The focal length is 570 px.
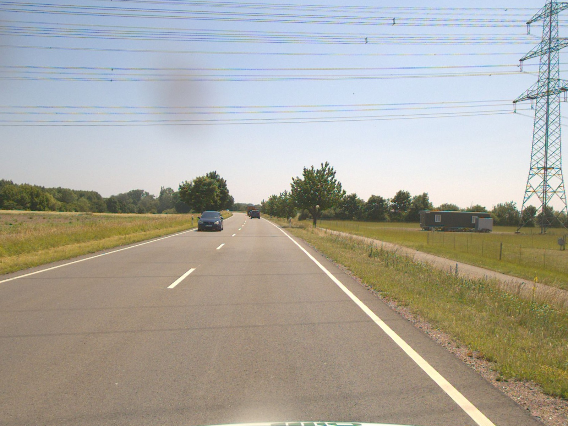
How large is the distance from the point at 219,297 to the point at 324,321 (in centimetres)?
279

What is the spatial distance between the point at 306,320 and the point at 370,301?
87.9 inches

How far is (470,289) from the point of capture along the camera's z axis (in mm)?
11654

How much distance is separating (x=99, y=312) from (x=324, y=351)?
3940 millimetres

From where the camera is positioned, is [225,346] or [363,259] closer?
[225,346]

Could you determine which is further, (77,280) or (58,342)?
(77,280)

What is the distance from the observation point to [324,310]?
900 centimetres

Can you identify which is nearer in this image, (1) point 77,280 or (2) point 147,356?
(2) point 147,356

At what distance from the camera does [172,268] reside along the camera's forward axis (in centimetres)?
1551

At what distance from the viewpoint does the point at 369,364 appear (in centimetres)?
578

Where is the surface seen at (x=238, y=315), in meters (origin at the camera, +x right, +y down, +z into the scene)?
(-0.68, 1.45, 8.50)

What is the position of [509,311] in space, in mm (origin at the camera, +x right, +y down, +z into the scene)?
(3796, 1579, 9663)

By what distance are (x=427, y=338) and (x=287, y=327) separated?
1.82 m

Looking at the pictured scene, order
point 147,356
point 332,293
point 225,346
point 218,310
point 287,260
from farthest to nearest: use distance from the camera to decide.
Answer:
1. point 287,260
2. point 332,293
3. point 218,310
4. point 225,346
5. point 147,356

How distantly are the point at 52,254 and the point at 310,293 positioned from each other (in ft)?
37.3

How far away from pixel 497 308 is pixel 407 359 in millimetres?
4667

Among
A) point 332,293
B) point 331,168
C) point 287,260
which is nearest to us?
point 332,293

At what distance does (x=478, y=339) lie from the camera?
7156 mm

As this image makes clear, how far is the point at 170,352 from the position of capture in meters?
6.22

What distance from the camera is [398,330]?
297 inches

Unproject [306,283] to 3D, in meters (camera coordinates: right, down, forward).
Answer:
(0.50, 1.47, 12.46)

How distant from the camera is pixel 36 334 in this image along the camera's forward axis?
7.08 m

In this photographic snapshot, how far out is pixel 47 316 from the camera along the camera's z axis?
8240 millimetres
